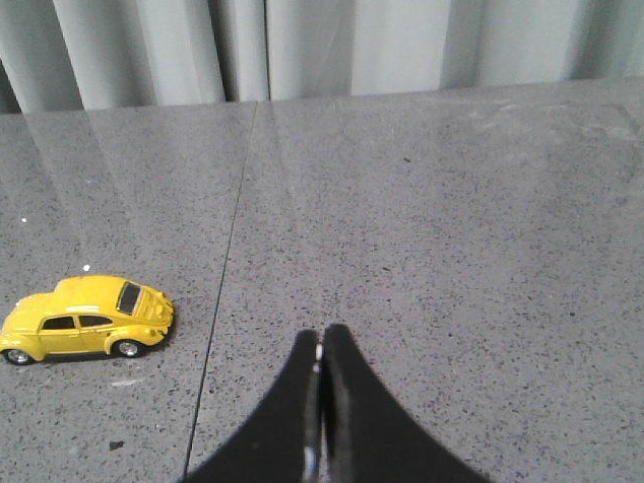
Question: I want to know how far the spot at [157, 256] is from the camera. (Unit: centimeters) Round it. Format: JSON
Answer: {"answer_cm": 40}

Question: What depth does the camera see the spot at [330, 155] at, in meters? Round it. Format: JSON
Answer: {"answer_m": 0.53}

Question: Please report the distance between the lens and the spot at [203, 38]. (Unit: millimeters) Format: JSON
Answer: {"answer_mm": 612}

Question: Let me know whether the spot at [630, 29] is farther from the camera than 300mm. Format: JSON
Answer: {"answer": true}

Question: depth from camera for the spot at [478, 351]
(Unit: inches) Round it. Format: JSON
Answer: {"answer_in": 12}

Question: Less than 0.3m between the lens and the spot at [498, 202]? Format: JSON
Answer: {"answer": false}

